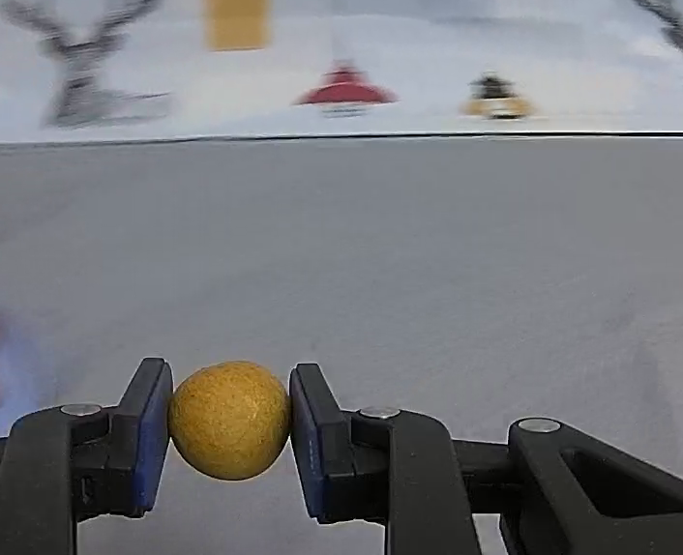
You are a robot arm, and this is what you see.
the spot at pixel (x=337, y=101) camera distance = 62.9cm
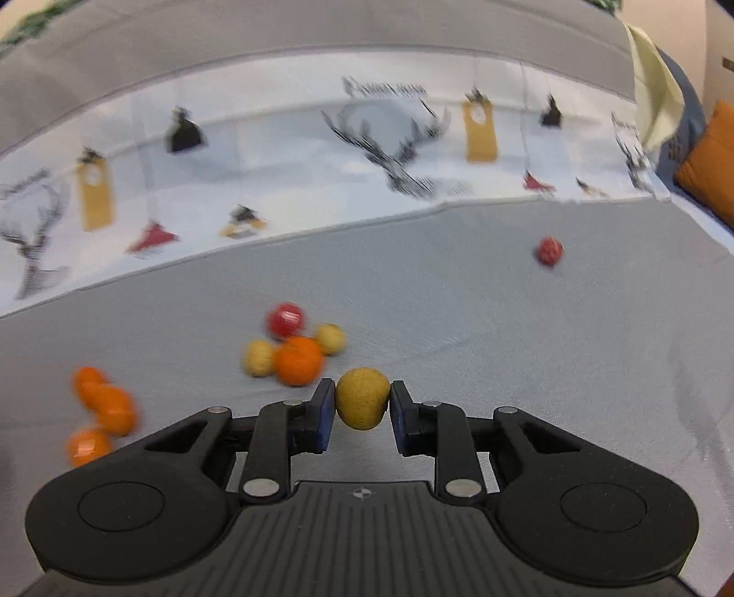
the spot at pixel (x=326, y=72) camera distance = 39.8cm
